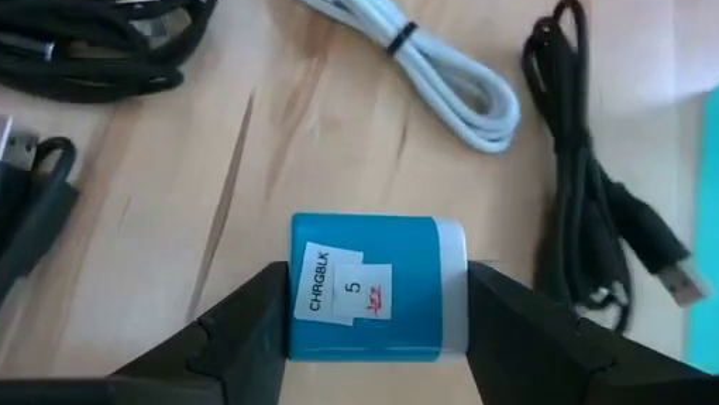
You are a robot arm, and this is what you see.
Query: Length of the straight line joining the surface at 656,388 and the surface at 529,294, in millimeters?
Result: 38 mm
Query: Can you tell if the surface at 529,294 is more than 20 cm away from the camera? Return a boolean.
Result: false
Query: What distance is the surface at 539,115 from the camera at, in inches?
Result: 7.3 in
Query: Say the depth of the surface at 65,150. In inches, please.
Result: 5.0 in
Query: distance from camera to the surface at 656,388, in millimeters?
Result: 50 mm
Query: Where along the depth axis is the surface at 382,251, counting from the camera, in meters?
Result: 0.098 m
